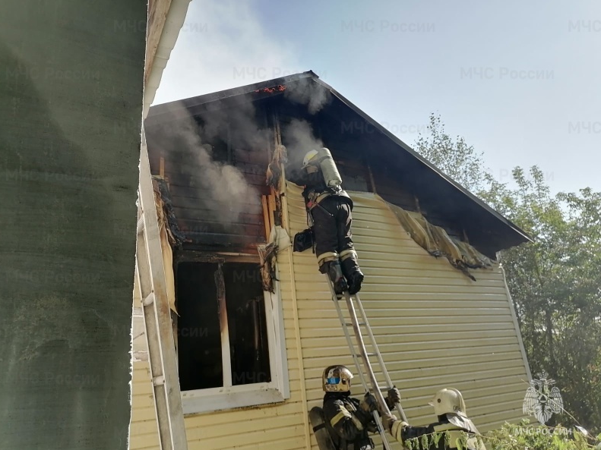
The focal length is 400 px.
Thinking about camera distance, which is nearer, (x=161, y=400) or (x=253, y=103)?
(x=161, y=400)

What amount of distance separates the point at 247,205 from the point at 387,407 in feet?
9.68

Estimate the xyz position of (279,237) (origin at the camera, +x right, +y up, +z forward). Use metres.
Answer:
(-0.28, -0.16, 5.46)

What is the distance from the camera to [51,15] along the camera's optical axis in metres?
1.44

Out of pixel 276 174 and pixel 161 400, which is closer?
pixel 161 400

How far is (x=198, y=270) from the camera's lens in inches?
200

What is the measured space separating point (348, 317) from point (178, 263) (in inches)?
96.7

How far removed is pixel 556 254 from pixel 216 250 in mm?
20159

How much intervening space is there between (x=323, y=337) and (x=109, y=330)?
440cm

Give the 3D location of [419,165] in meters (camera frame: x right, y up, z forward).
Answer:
(2.20, 1.11, 7.49)

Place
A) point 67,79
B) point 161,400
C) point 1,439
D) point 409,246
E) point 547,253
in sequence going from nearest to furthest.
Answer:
point 1,439 → point 67,79 → point 161,400 → point 409,246 → point 547,253

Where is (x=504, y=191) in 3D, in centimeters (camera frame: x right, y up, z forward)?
(1216, 199, 2413)

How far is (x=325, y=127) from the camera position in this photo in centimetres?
712

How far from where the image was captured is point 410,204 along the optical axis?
7.73m

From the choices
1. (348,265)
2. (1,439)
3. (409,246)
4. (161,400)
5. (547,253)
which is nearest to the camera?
(1,439)

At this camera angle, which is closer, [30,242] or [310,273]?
[30,242]

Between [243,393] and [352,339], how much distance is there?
1793 millimetres

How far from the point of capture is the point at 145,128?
4826 millimetres

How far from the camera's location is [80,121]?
4.51ft

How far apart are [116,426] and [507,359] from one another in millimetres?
8076

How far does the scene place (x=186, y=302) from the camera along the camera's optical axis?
21.2ft

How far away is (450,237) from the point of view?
8.13 meters

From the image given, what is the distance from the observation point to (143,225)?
6.94 feet
